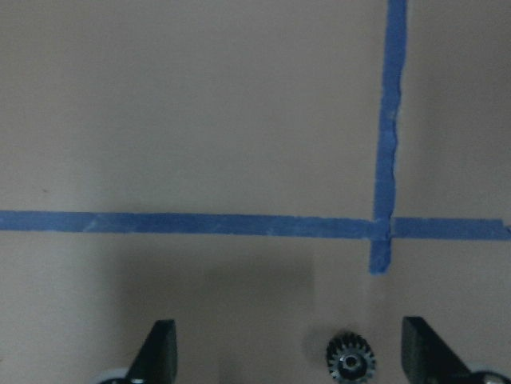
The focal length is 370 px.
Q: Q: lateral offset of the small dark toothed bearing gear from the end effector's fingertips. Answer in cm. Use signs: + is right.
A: 3.1
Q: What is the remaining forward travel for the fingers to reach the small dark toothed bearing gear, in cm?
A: 1.2
